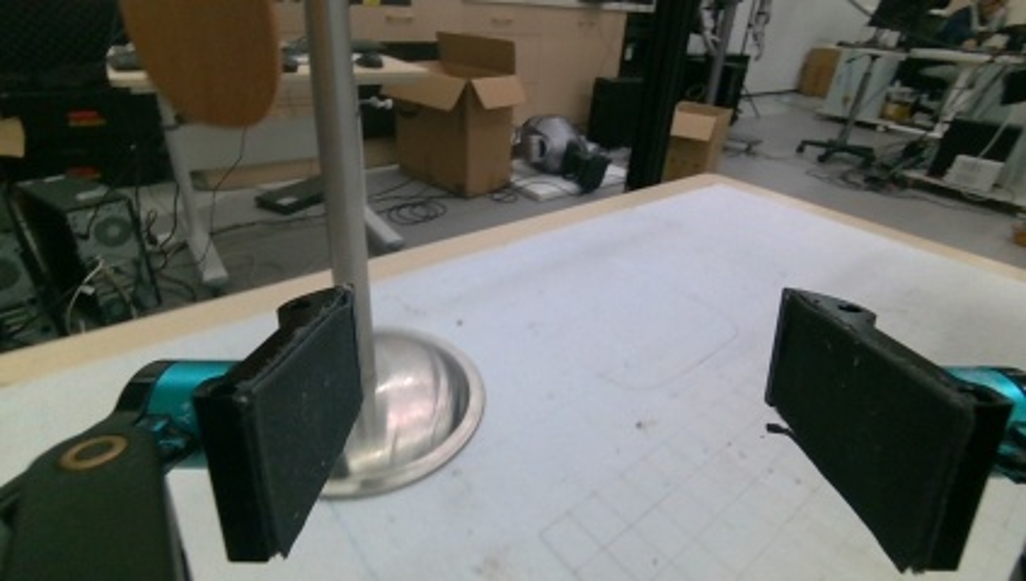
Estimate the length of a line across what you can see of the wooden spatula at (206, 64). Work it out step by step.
True span ≈ 5.5 cm
Opposite edges: (143, 64), (279, 64)
Span in pixels = 279 − 143 = 136 px
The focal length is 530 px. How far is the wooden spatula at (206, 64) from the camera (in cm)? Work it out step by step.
Depth = focal length × true span ÷ span in pixels = 530 × 5.5 ÷ 136 = 21.4 cm
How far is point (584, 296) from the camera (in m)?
0.45
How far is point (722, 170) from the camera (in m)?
3.11
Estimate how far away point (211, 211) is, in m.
2.10
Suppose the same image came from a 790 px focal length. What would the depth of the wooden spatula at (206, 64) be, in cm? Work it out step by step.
Depth = focal length × true span ÷ span in pixels = 790 × 5.5 ÷ 136 = 31.9 cm
